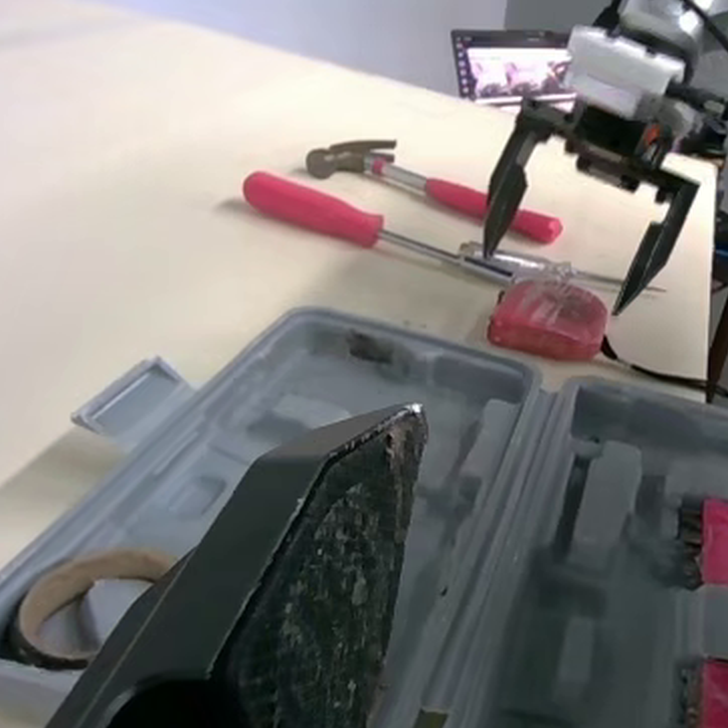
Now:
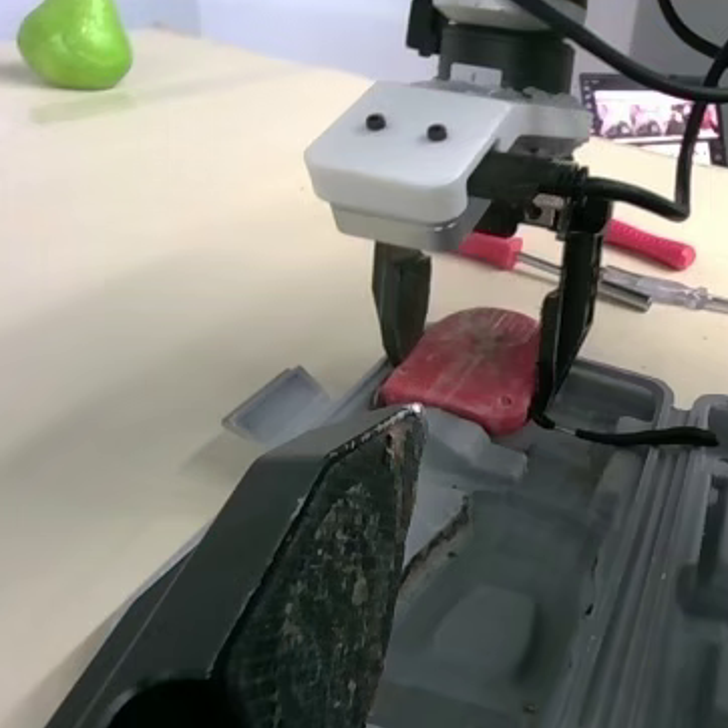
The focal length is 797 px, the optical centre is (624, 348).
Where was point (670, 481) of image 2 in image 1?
[533, 462]
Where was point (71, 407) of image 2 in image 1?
out of view
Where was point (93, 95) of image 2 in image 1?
out of view
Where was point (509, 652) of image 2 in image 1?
hidden
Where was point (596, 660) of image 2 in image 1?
[449, 644]
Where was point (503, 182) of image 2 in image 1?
moved
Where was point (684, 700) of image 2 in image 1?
[533, 676]
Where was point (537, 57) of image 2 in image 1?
moved
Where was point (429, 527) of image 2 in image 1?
hidden
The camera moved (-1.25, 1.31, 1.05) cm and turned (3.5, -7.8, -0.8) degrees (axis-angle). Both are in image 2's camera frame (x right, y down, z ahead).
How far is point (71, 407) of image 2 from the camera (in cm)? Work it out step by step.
Match in image 1: out of view, so can't triangulate
Depth ≈ 27.8 cm
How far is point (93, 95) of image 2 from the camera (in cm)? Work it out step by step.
Match in image 1: out of view, so can't triangulate
Depth ≈ 61.1 cm
